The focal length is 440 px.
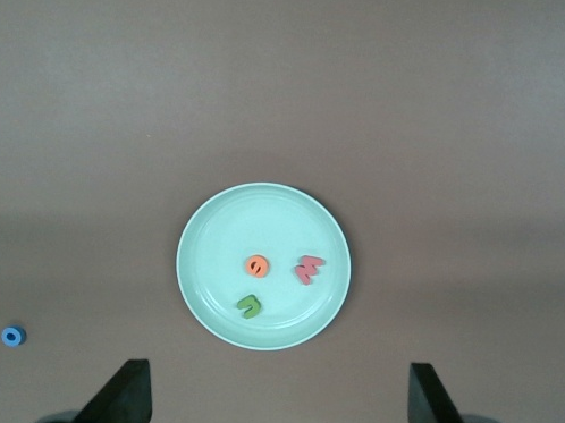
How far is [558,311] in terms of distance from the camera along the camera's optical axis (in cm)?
49.5

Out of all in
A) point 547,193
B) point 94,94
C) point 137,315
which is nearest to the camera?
point 547,193

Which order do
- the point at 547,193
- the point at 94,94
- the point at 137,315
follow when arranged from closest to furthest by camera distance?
the point at 547,193 < the point at 94,94 < the point at 137,315

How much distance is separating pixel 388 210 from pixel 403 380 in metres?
0.214

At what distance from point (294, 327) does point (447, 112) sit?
30.3 centimetres

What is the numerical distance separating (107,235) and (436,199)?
0.390m

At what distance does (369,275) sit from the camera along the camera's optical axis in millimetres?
512

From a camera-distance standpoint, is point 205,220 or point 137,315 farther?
point 137,315

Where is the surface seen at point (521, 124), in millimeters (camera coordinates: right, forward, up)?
(264, 466, 97)

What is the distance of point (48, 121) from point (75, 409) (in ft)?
1.206

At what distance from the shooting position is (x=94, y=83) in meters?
0.509

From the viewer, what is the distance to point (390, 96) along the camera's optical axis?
476mm

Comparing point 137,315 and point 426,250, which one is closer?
point 426,250

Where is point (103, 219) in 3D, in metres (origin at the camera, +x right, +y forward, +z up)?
(-0.212, 0.536, -0.009)

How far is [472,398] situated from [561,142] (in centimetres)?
32.3

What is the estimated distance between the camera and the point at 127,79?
505 mm

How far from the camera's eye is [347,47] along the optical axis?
0.472m

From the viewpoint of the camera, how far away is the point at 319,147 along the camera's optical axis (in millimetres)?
494

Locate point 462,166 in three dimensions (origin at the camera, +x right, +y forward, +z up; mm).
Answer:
(202, 480, 51)

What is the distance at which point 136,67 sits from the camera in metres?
0.501

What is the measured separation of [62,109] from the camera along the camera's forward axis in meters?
0.518

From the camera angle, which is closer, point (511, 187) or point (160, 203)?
point (511, 187)

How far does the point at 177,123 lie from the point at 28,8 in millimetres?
205
